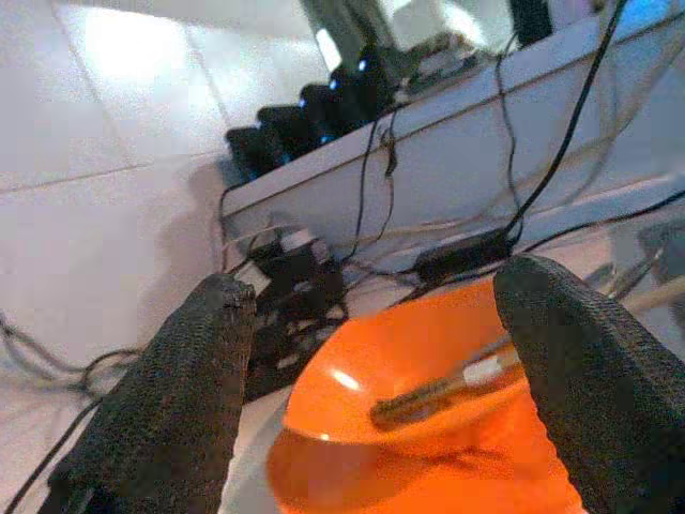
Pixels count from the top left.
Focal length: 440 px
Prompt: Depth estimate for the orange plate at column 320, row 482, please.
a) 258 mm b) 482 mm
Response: a

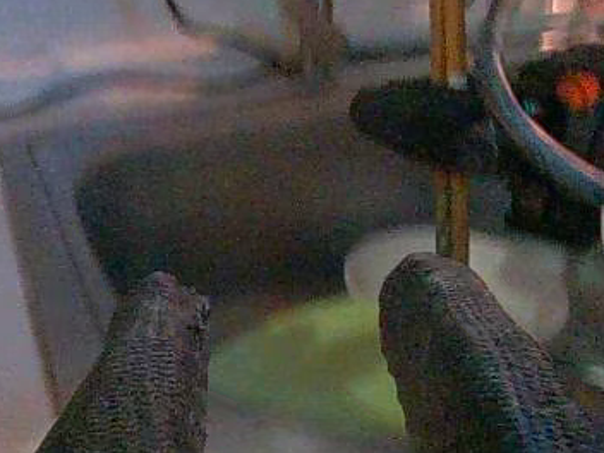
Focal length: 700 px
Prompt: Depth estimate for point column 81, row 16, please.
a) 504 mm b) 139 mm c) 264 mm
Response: a

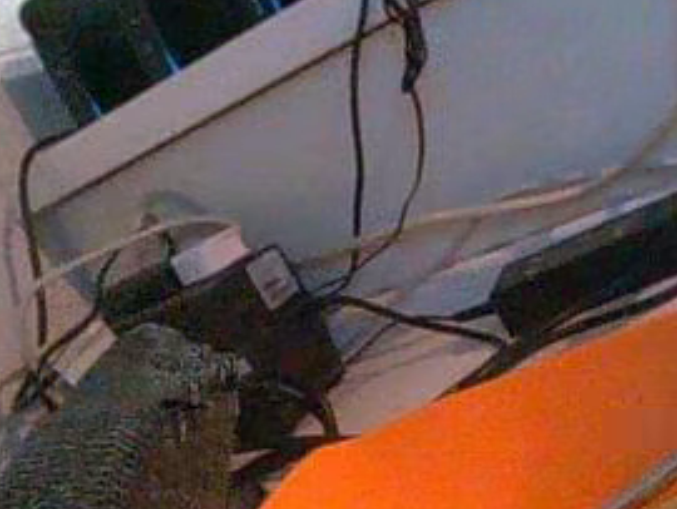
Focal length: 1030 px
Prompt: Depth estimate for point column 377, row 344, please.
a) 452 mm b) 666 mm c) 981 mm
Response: b

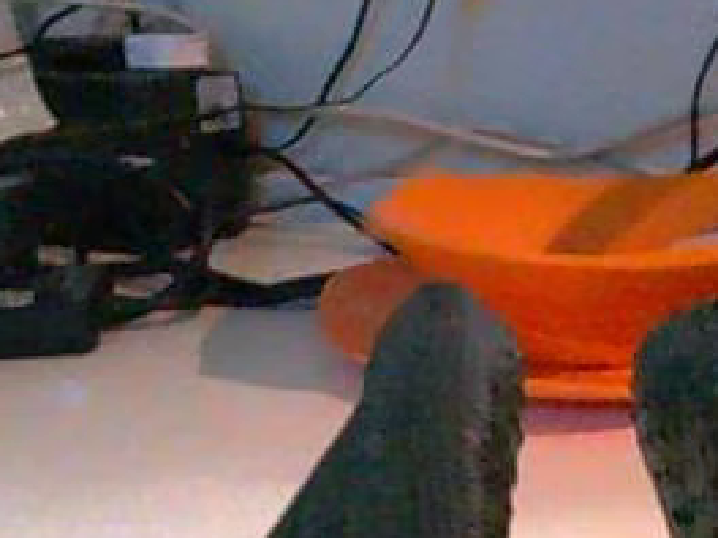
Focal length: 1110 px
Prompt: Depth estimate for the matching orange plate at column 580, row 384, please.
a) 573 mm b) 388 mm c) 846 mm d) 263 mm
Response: b

